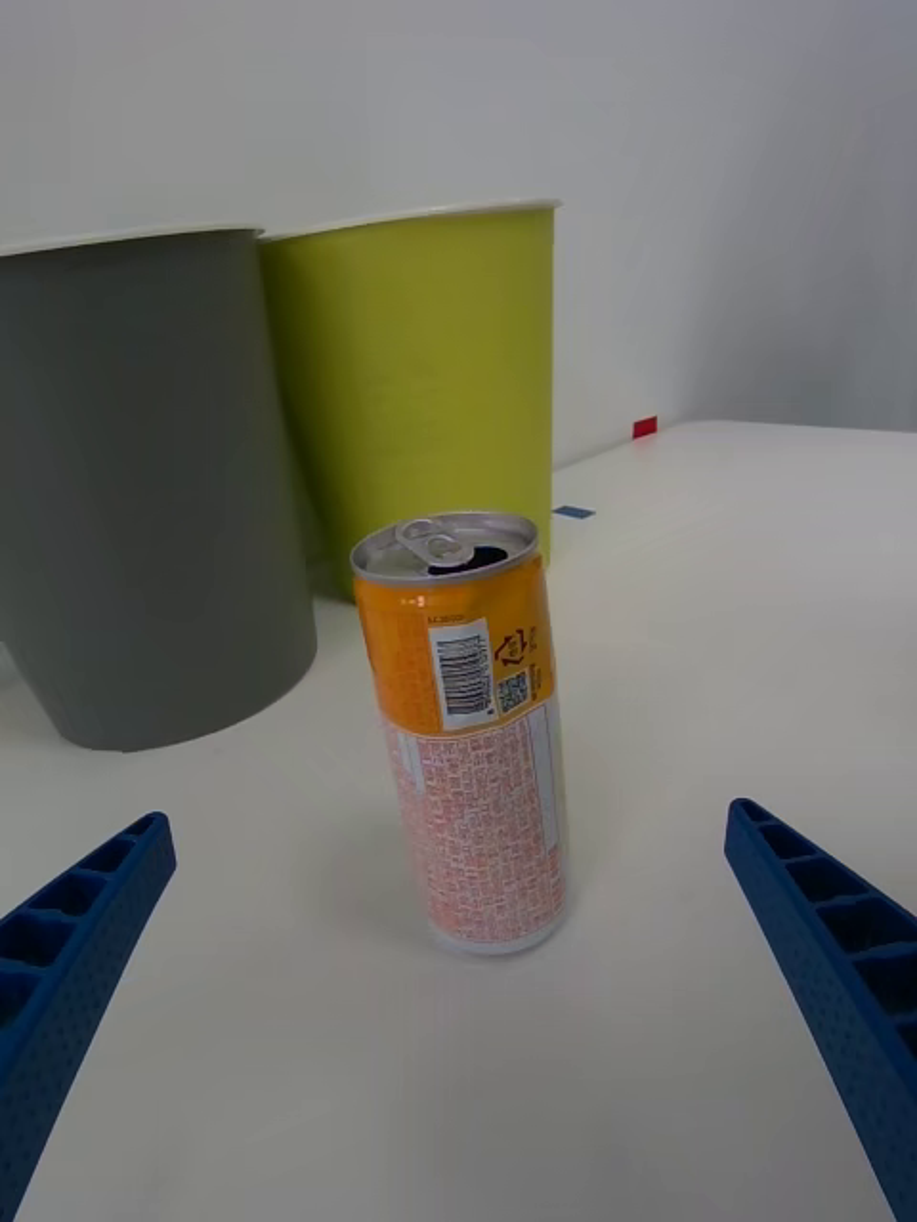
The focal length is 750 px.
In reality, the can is 5 cm wide.
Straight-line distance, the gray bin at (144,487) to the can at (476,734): 21 cm.
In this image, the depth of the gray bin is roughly 33 cm.
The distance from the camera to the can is 20 cm.
